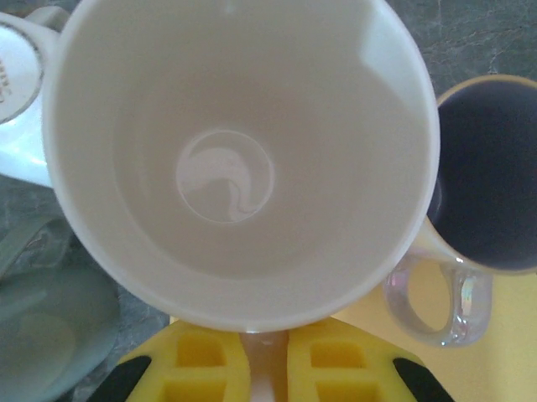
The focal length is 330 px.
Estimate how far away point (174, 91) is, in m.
0.104
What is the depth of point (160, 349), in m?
0.067
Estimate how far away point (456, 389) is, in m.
0.243
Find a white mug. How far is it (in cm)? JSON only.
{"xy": [241, 146], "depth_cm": 13.3}
